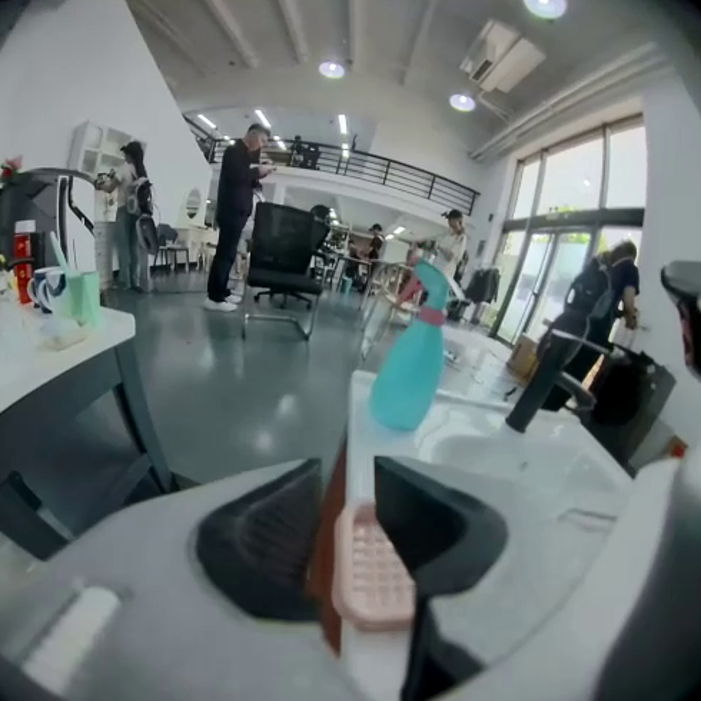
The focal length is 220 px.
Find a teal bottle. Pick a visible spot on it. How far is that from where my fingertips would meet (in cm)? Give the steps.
Where the fingertips would meet: pixel (354, 451), depth ≈ 11.0 cm
Teal bottle: pixel (408, 378), depth ≈ 24.0 cm
Forward = object depth − fingertip depth = 24.0 − 11.0 = 13.0 cm
Right of the fingertips ≈ 7.1 cm
Down from the fingertips ≈ -2.3 cm
Distance = √(forward² + right² + down²) = √(13.0² + 7.1² + (-2.3)²) = 15.0 cm
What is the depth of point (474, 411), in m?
0.323
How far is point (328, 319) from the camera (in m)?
2.219
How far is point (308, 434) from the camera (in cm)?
84.0
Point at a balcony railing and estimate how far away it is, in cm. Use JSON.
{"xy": [309, 156], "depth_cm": 428.6}
